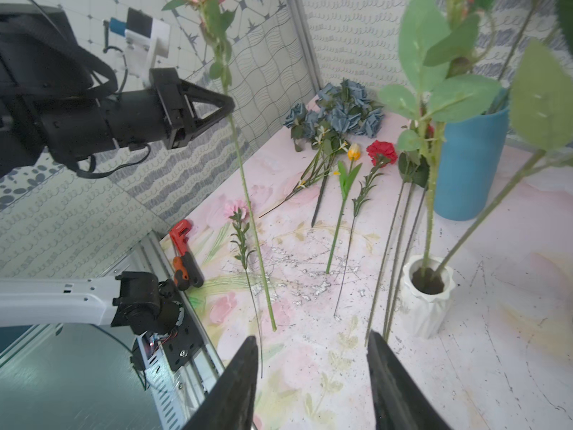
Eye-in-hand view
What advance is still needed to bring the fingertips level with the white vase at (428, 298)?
124 mm forward.
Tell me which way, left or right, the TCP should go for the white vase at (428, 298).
Looks like right.
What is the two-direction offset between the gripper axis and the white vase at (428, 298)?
Move the gripper 122 mm right and 100 mm down.
